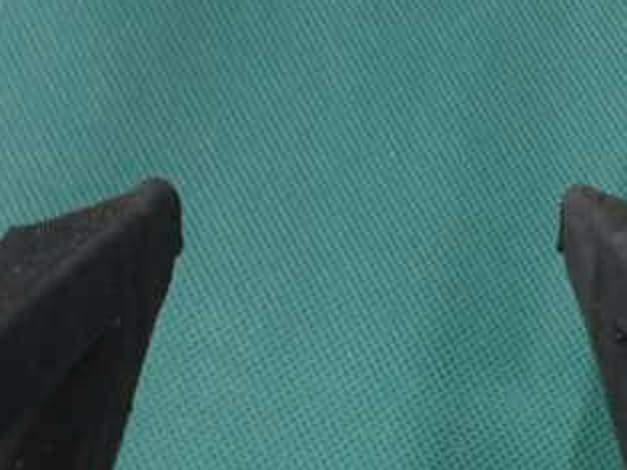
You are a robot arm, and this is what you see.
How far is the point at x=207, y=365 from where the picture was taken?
22.9 centimeters from the camera.
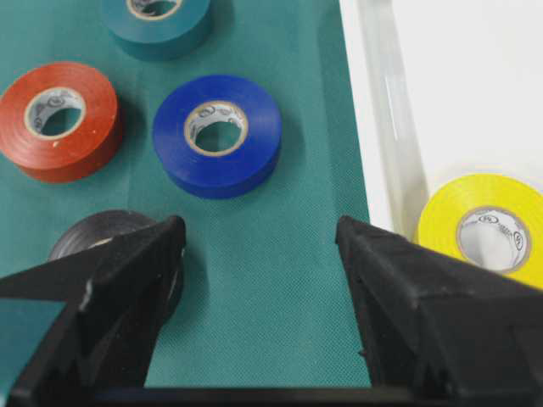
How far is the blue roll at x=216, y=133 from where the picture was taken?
33.7 centimeters from the camera.
